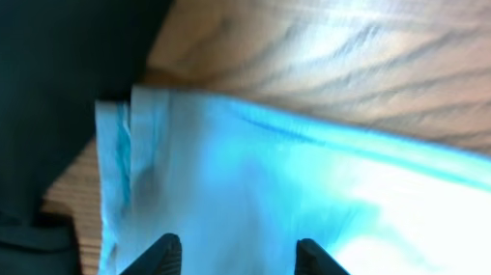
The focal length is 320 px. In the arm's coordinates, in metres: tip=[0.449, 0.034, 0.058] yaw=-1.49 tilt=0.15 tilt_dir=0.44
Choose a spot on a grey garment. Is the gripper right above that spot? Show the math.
Grey garment: at (245, 177)
Spot straight below the gripper: (242, 178)
Error right in the picture ≈ 0.001 m
Error up in the picture ≈ 0.001 m
Picture right, in the arm's axes = (cos(yaw), sin(yaw)) = (cos(-1.49), sin(-1.49)) = (0.081, -0.997)
Picture up, in the arm's axes = (-sin(yaw), cos(yaw)) = (0.997, 0.081)
Move = error right · picture right + error up · picture up = 0.001 · (0.081, -0.997) + 0.001 · (0.997, 0.081) = (0.001, -0.001) m
New position = tip + move = (0.449, 0.034) + (0.001, -0.001) = (0.450, 0.033) m
Distance to move = √(0.001² + (-0.001)²) = 0.001 m
Lined up (within 0.02 m)? 0.001 < 0.02, so yes
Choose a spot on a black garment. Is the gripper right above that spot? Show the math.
Black garment: at (43, 29)
Spot straight below the gripper: (242, 178)
Error right in the picture ≈ -0.081 m
Error up in the picture ≈ 0.064 m
Picture right, in the arm's axes = (cos(yaw), sin(yaw)) = (cos(-1.49), sin(-1.49)) = (0.081, -0.997)
Picture up, in the arm's axes = (-sin(yaw), cos(yaw)) = (0.997, 0.081)
Move = error right · picture right + error up · picture up = -0.081 · (0.081, -0.997) + 0.064 · (0.997, 0.081) = (0.057, 0.086) m
New position = tip + move = (0.449, 0.034) + (0.057, 0.086) = (0.506, 0.120) m
Distance to move = √(0.057² + 0.086²) = 0.103 m
Lined up (within 0.02 m)? 0.103 ≥ 0.02, so no
